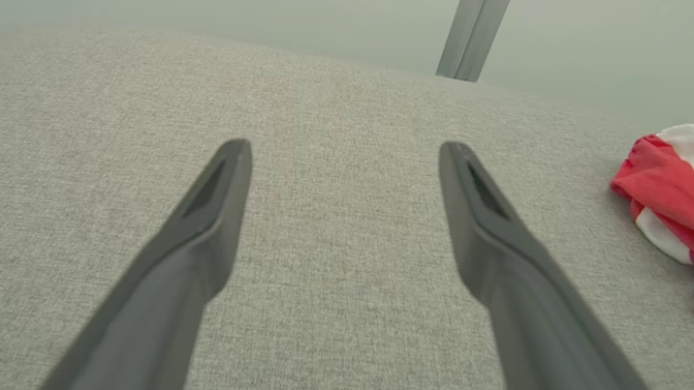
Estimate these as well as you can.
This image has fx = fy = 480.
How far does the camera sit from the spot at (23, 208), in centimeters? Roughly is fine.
Close to 23 cm.
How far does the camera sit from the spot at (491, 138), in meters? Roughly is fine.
0.37 m from the camera.
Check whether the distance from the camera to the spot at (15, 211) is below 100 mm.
no
